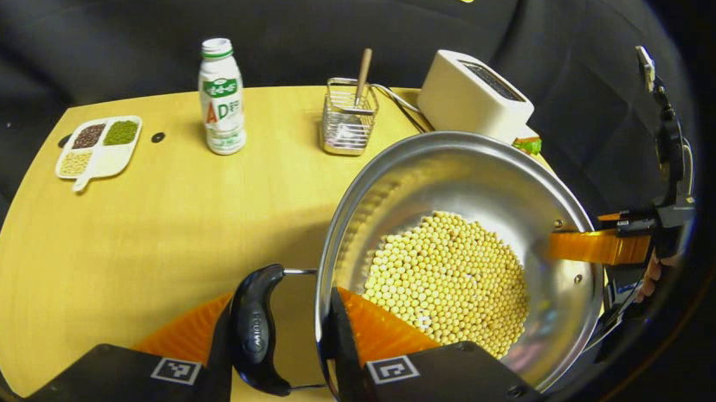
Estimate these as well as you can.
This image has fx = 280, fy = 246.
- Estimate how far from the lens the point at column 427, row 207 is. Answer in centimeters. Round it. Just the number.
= 25
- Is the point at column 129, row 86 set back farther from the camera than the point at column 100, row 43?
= Yep
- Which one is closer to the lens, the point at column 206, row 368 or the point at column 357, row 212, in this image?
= point at column 206, row 368
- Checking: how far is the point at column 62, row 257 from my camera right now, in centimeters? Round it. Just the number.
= 20
